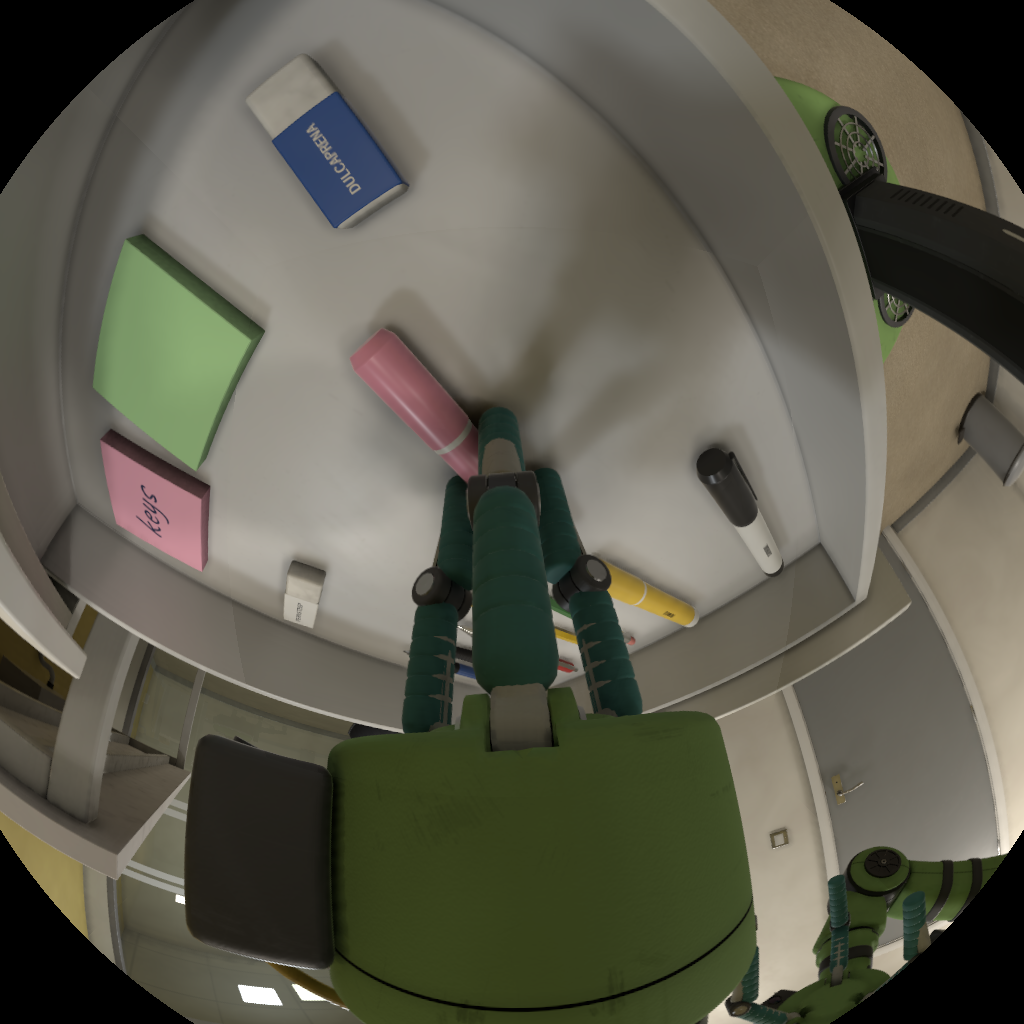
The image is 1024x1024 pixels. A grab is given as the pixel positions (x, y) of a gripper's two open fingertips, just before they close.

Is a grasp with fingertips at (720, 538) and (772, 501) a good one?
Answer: Yes

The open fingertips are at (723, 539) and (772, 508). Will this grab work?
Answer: Yes

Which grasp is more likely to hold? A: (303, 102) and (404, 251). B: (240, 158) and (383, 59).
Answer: B

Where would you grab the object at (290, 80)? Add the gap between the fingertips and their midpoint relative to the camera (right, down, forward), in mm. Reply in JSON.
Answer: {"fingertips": [[271, 188], [397, 95]], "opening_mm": 46, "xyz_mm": [-51, -104, 53]}

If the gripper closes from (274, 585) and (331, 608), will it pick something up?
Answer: Yes

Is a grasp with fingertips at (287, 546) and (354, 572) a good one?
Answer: No

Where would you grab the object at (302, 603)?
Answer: [[272, 580], [336, 602]]

